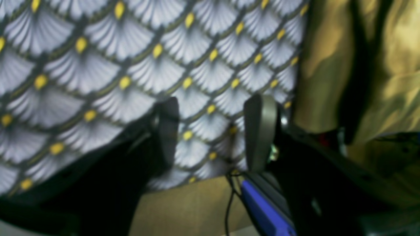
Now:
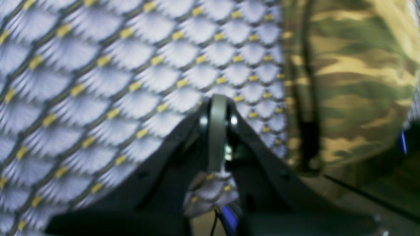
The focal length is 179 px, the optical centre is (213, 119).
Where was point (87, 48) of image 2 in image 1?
out of view
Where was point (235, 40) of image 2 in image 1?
out of view
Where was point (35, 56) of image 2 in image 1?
out of view
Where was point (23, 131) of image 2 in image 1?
[91, 14]
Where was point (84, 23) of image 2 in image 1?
out of view
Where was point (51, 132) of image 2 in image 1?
[122, 24]
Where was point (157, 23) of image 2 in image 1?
out of view
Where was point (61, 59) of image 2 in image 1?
out of view
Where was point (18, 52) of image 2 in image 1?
out of view
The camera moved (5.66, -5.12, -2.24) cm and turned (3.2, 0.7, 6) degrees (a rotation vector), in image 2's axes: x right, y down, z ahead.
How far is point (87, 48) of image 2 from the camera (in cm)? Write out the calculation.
Same point in image 1: out of view, so can't triangulate
Estimated depth ≈ 12.4 cm
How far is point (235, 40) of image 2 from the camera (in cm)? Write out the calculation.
Same point in image 1: out of view, so can't triangulate
Estimated depth ≈ 17.1 cm
